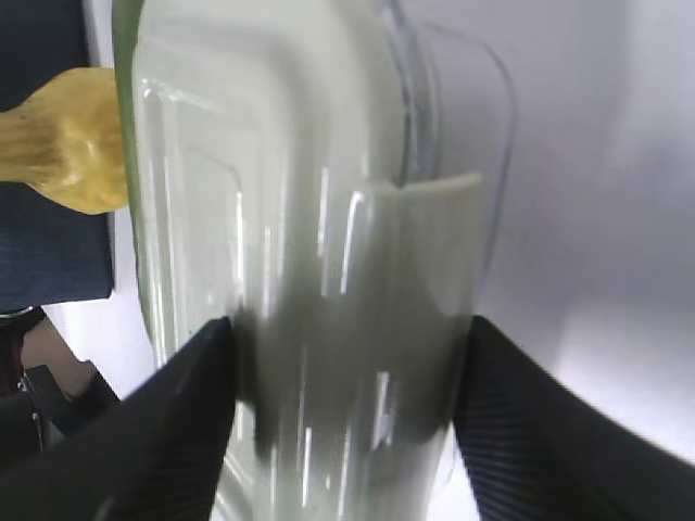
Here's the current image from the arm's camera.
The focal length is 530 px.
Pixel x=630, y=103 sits 4.4 inches from the camera.
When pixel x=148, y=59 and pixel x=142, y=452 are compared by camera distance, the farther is pixel x=148, y=59.
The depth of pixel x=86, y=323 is 19.4 inches.
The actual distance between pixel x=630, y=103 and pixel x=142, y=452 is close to 4.3 inches.
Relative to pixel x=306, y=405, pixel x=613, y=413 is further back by 0.9 inches.
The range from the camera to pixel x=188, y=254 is 5.4 inches.
